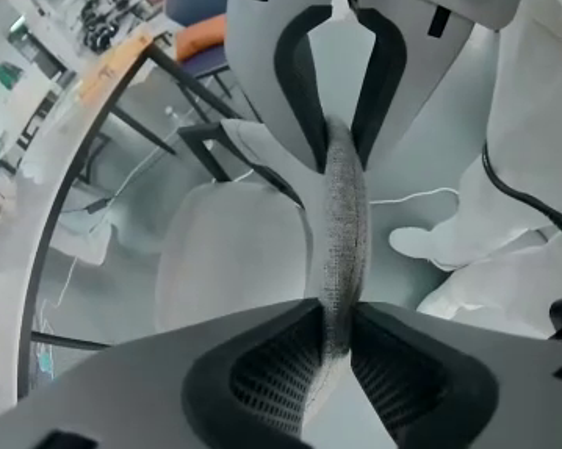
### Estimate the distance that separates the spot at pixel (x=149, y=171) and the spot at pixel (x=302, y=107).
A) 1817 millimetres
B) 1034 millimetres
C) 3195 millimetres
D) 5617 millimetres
A) 1817 millimetres

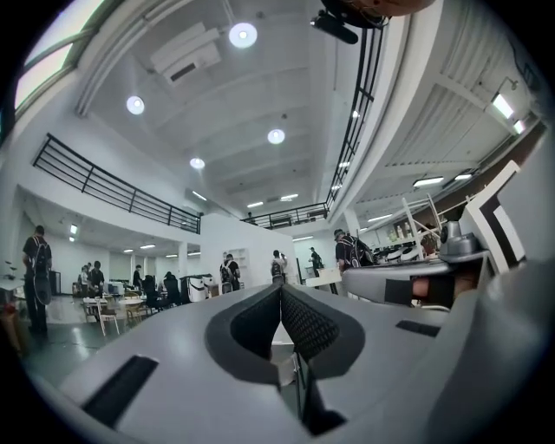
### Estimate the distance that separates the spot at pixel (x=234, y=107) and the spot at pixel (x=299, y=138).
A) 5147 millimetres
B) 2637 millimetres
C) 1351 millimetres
B) 2637 millimetres

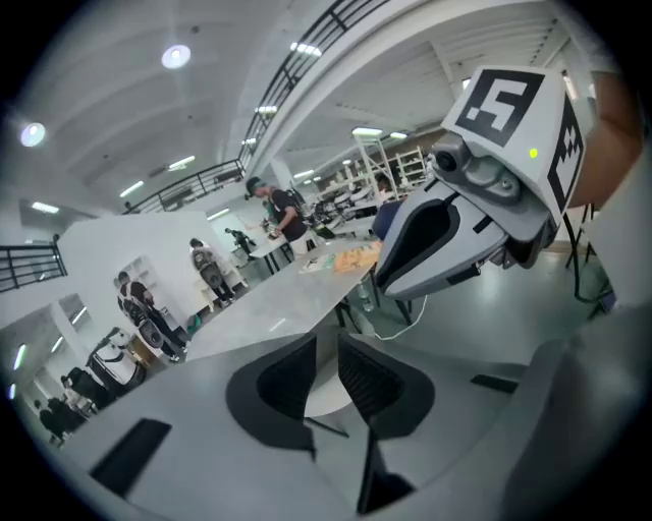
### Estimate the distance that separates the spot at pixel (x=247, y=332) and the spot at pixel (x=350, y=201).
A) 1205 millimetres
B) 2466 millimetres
B) 2466 millimetres

